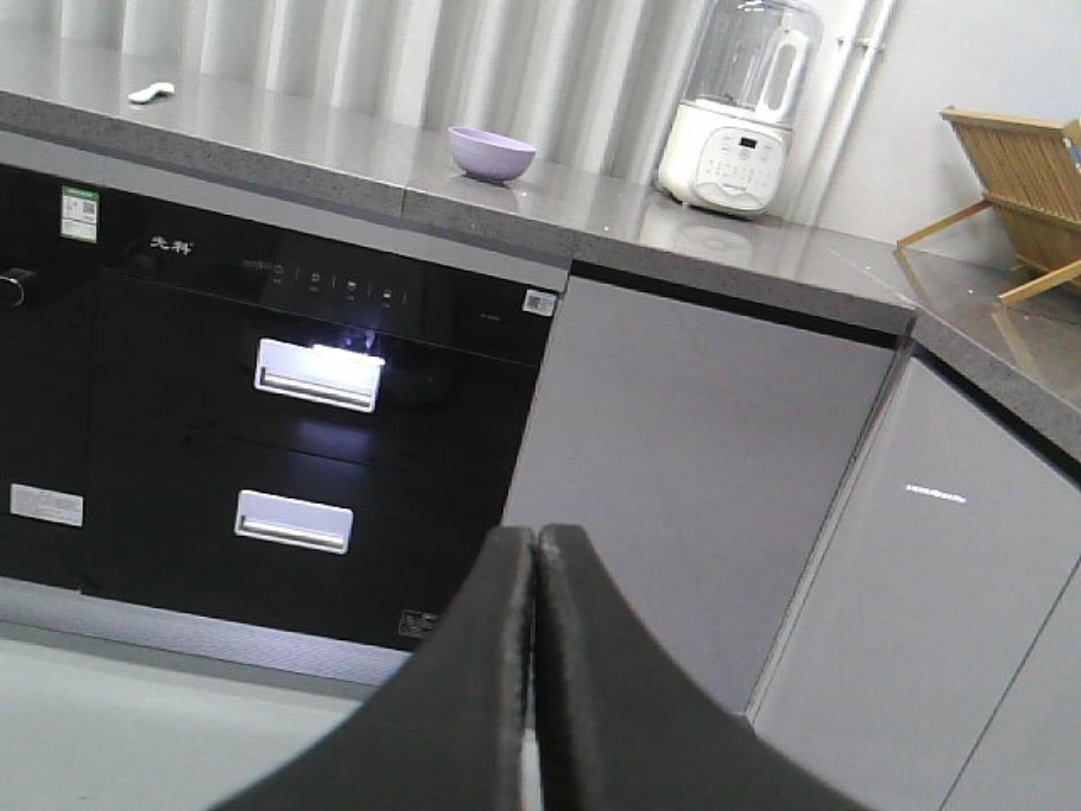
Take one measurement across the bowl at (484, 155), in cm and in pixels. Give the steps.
Real size: about 11.8 cm
Edge pixels: (449, 146), (528, 166)
Size in the image = sqrt((528 - 449)^2 + (166 - 146)^2) = 81 px
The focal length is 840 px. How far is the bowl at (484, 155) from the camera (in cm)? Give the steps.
Depth = focal length * real size / size in the image = 840 * 11.8 / 81 = 122.4 cm
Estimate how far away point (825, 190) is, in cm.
169.8
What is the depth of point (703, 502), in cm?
126.0
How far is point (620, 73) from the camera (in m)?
1.625
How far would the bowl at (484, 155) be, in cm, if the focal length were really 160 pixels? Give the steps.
Depth = focal length * real size / size in the image = 160 * 11.8 / 81 = 23.3 cm
